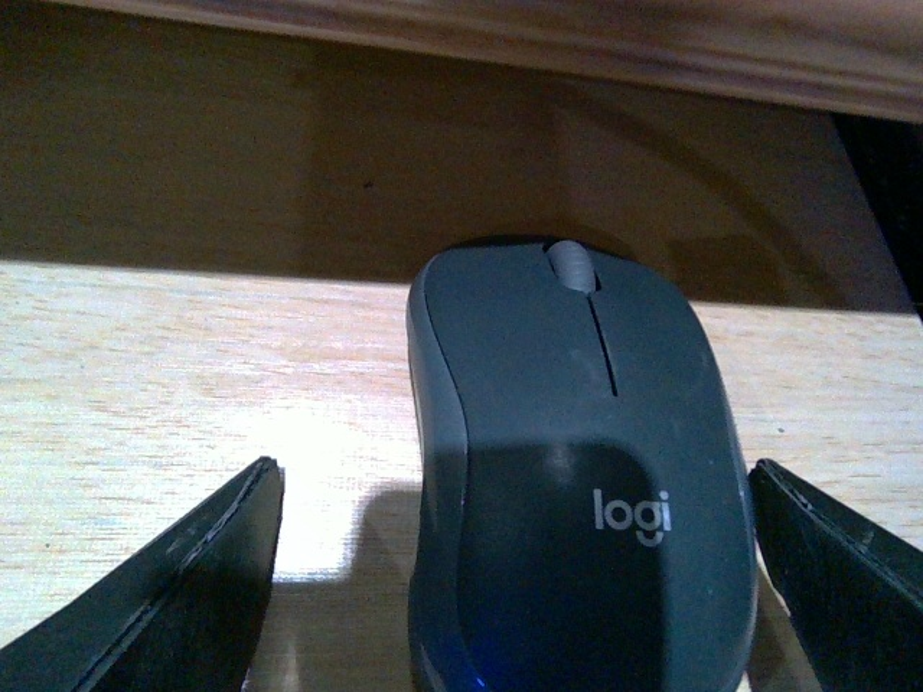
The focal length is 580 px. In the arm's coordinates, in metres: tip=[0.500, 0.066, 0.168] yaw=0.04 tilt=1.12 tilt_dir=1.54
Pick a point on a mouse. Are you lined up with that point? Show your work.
Mouse: at (587, 554)
Going straight down, the gripper lands at: (507, 481)
Error right in the image ~ 0.009 m
Error up in the image ~ -0.014 m
Image right, in the arm's axes = (cos(yaw), sin(yaw)) = (cos(0.04), sin(0.04)) = (0.999, 0.040)
Image up, in the arm's axes = (-sin(yaw), cos(yaw)) = (-0.040, 0.999)
Move = error right * image right + error up * image up = 0.009 * (0.999, 0.040) + (-0.014) * (-0.040, 0.999) = (0.010, -0.014) m
Goal = tip + move = (0.500, 0.066) + (0.010, -0.014) = (0.510, 0.052) m
Length of the move = sqrt(0.010**2 + (-0.014)**2) = 0.017 m
Lined up (within 0.02 m)? 0.017 < 0.02, so yes
